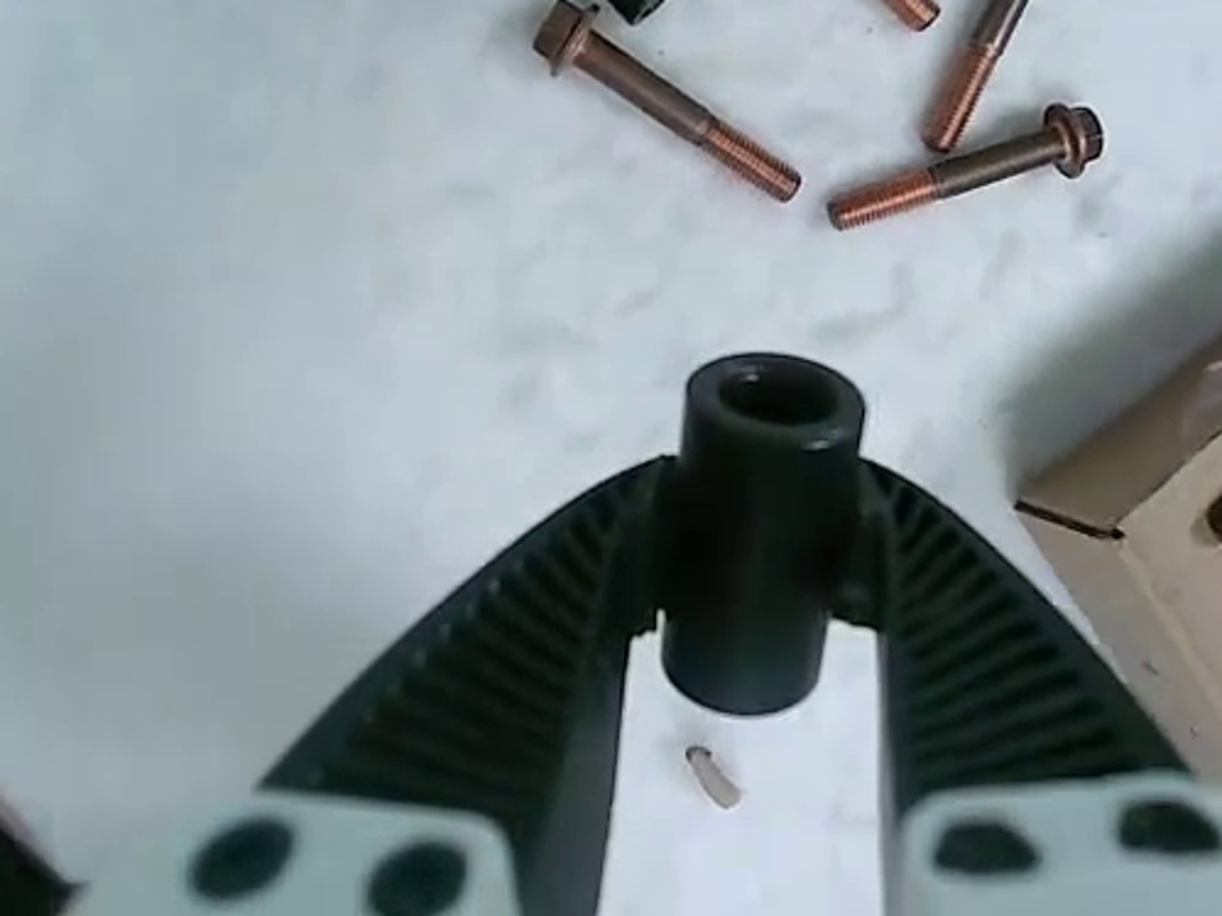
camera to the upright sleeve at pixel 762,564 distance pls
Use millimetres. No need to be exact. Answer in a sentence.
The distance between the lens and the upright sleeve at pixel 762,564 is 118 mm.
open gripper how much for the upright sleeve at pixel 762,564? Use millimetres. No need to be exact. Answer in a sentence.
For the upright sleeve at pixel 762,564, the width is 25 mm.
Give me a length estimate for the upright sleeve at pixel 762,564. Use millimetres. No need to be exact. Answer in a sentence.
The physical length of the upright sleeve at pixel 762,564 comes to roughly 41 mm.
